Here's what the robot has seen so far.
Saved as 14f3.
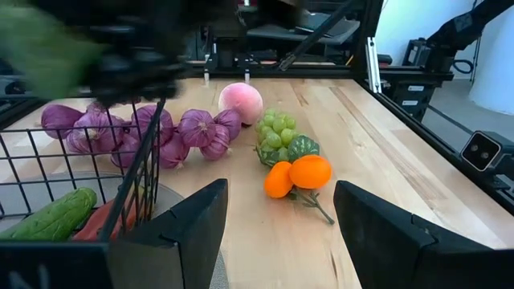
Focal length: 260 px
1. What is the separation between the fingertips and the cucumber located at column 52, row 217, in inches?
8.3 inches.
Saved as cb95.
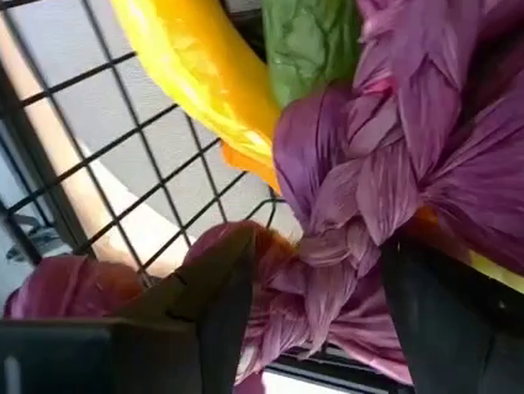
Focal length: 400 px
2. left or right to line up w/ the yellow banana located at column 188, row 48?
Left.
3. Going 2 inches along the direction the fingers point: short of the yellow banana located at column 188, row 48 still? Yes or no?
Yes.
